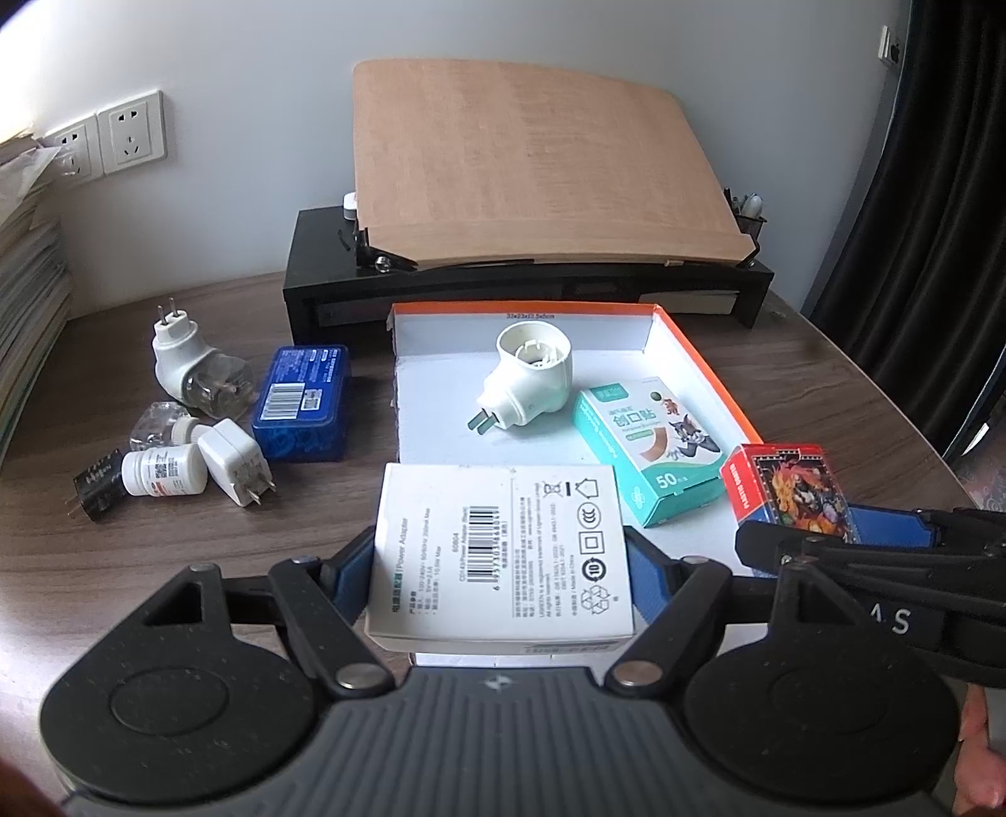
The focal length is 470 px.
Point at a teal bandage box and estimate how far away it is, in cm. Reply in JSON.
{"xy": [665, 460], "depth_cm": 27.8}
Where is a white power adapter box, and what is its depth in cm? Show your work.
Location: (490, 560)
Edge pixels: (374, 558), (626, 560)
Span in the image = √((626 - 374)² + (560 - 558)²) = 252 px
Physical span ≈ 7.2 cm
Distance from the camera = focal length · physical span / span in the image = 470 · 7.2 / 252 = 13.4 cm
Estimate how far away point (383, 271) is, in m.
0.32
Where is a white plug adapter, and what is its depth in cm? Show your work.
Location: (529, 384)
Edge pixels: (513, 425), (548, 323)
Span in the image = √((548 - 513)² + (425 - 323)²) = 108 px
Physical span ≈ 7.5 cm
Distance from the camera = focal length · physical span / span in the image = 470 · 7.5 / 108 = 32.6 cm
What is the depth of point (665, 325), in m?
0.38
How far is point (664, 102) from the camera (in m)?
0.46
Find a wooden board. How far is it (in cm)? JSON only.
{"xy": [476, 160], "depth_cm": 36.6}
